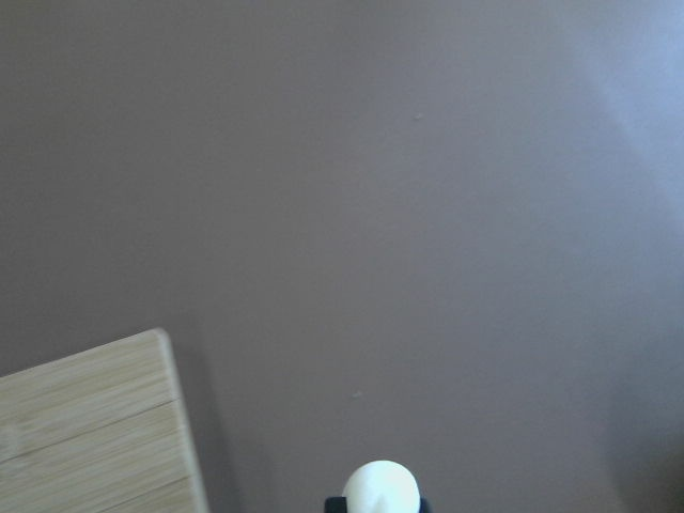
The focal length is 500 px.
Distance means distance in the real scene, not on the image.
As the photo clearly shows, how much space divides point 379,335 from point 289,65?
184mm

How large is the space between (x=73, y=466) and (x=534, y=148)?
1.011 ft

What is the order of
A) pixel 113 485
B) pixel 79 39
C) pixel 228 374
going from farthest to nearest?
pixel 79 39 > pixel 228 374 > pixel 113 485

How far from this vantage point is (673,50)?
0.398 meters

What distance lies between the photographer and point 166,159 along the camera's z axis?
0.275 meters

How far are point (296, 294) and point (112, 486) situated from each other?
11.5 cm

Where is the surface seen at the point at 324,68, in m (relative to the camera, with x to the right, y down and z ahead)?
(-0.012, -0.124, 0.324)

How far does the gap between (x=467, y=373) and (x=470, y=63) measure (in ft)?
0.723

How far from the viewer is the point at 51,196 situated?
25.4 centimetres

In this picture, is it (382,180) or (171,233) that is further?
(382,180)

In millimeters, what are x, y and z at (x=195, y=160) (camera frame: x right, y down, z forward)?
(-82, -55, 278)

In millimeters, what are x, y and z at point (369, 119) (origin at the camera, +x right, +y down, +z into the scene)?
(17, -88, 313)

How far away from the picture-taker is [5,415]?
197mm

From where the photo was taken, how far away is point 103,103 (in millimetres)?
283

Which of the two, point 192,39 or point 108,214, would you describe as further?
point 192,39

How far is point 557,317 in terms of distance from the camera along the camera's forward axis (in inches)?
10.87

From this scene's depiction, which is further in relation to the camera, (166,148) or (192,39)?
(192,39)

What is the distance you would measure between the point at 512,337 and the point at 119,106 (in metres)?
0.255

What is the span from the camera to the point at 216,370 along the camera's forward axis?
233 millimetres

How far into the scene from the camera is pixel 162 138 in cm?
28.0

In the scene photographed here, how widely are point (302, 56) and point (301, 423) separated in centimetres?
23.0

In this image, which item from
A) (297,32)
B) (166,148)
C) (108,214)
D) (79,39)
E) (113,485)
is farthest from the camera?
(297,32)

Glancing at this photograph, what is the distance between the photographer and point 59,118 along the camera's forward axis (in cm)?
27.4
